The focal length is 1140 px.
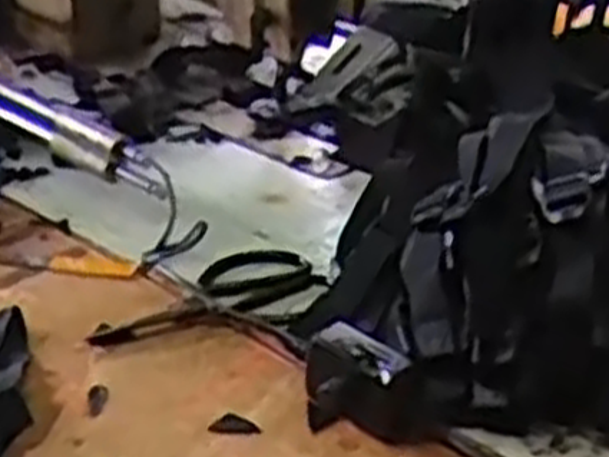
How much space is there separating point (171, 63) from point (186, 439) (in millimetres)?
552

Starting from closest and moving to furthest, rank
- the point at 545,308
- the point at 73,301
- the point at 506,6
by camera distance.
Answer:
the point at 545,308, the point at 73,301, the point at 506,6

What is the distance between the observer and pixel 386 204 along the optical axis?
2.699 ft

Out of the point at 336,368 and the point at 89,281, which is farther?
the point at 89,281

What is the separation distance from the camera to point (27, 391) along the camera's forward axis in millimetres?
716

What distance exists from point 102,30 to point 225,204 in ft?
1.057

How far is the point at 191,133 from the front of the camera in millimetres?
1013

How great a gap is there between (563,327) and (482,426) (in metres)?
0.088

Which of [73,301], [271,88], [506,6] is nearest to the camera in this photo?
[73,301]

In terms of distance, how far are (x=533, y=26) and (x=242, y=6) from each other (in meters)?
0.247

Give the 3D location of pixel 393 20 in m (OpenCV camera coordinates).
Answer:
(0.088, -0.205, 1.141)

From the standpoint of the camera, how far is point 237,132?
102.3 cm

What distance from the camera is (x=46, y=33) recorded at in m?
1.158

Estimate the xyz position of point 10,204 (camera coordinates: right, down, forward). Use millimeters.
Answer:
(-229, -19, 901)

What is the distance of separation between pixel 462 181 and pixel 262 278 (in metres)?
0.157

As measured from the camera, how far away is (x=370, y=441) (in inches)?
27.43

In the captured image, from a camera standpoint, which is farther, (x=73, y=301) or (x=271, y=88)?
(x=271, y=88)

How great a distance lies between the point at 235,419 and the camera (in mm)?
706

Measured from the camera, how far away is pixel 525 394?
68.2 centimetres

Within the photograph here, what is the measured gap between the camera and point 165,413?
2.334 ft

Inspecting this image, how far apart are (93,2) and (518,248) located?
0.586m

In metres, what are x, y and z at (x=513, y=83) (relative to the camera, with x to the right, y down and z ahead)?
(0.159, -0.110, 0.873)

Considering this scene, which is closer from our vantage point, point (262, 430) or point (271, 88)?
point (262, 430)
